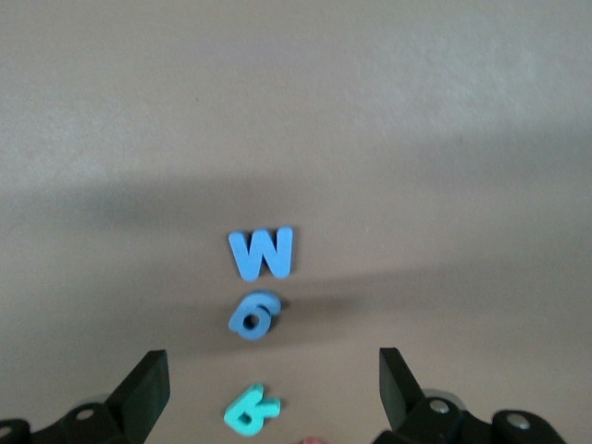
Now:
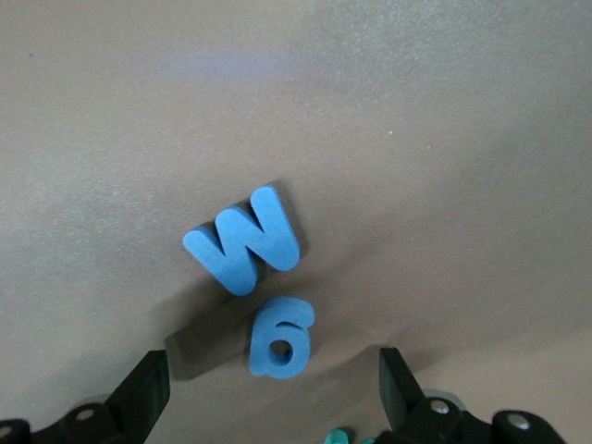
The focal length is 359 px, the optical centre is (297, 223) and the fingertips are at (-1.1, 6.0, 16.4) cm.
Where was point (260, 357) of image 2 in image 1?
[238, 320]
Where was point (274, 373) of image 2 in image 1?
[241, 332]
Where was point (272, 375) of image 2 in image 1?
[240, 333]
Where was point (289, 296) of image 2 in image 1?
[273, 292]
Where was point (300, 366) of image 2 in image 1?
[259, 334]
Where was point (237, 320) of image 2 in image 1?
[235, 293]
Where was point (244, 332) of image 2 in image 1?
[236, 302]
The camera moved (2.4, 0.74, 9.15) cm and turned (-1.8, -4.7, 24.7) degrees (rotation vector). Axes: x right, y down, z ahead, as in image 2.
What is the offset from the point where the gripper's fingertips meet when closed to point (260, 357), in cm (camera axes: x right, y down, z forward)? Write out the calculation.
Same point in image 1: (238, 320)
Lens distortion: small
Corrected for the turn = (238, 320) rotated by (1.8, 4.7, -24.7) degrees = (310, 317)
Parallax in x = 310 - 260 = 50 px
Pixels from centre = 310 - 297 = 13 px
Depth = (focal length * move right - pixels from centre * move ahead) / parallax = (359 * 2.4 - 13 * 9.15) / 50 = (861.6 - 118.95) / 50 = 742.65 / 50 = 14.9 cm
Right of the camera = (x - centre x) * depth / focal length = (260 - 297) * 14.9 / 359 = -1.5 cm
Down from the camera = (y - centre y) * depth / focal length = (357 - 223) * 14.9 / 359 = 5.6 cm
Offset = (right, down, depth) - fingertips = (-1.5, 5.6, 14.9) - (-1.1, 6.0, 16.4) = (-0.4, -0.4, -1.5) cm
Is that point where the fingertips would close? yes
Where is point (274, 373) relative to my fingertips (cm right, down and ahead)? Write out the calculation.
Same point in image 1: (241, 332)
Lens distortion: small
Corrected for the turn = (241, 332) rotated by (1.8, 4.7, -24.7) degrees = (318, 327)
Parallax in y = 327 - 373 = -46 px
Pixels from centre = 327 - 223 = 104 px
Depth = (focal length * move down - pixels from centre * move ahead) / parallax = (359 * 0.74 - 104 * 9.15) / (-46) = (265.66 - 951.6) / (-46) = -685.94 / (-46) = 14.9 cm
Right of the camera = (x - centre x) * depth / focal length = (274 - 297) * 14.9 / 359 = -1.0 cm
Down from the camera = (y - centre y) * depth / focal length = (373 - 223) * 14.9 / 359 = 6.2 cm
Offset = (right, down, depth) - fingertips = (-1.0, 6.2, 14.9) - (-1.1, 6.0, 16.4) = (0.1, 0.2, -1.5) cm
Is that point where the fingertips would close? yes
